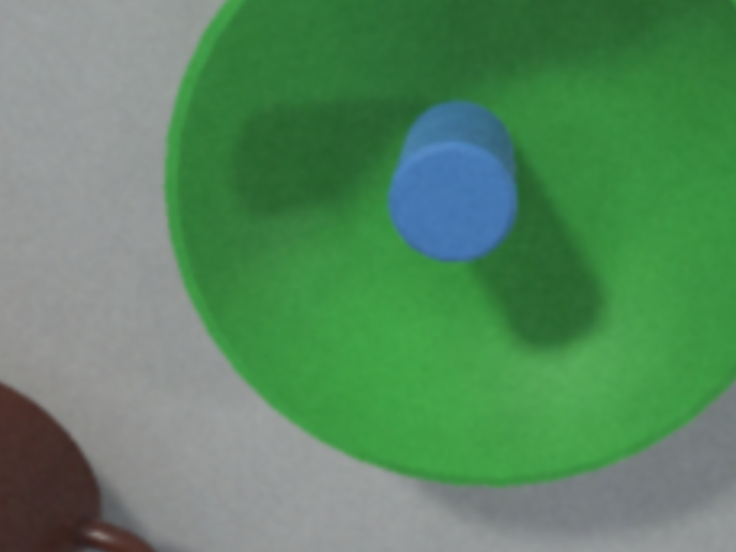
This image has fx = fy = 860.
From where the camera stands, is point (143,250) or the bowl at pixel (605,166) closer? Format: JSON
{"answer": "bowl at pixel (605,166)"}

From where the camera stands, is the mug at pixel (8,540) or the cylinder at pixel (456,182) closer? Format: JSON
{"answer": "cylinder"}

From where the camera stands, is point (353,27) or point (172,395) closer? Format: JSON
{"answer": "point (353,27)"}

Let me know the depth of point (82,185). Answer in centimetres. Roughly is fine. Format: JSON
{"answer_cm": 22}

